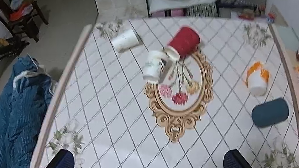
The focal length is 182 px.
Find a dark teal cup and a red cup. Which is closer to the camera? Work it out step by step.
Dark teal cup: pixel (270, 111), depth ≈ 45.6 cm
Red cup: pixel (183, 42), depth ≈ 61.0 cm
Comparison: 45.6 < 61.0
Closer to the camera: dark teal cup
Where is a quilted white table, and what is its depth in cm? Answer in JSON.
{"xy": [116, 133], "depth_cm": 55.8}
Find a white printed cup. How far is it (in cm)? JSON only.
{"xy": [153, 67], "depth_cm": 59.3}
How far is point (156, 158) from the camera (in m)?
0.504
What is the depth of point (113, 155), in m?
0.523
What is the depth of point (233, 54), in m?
0.652
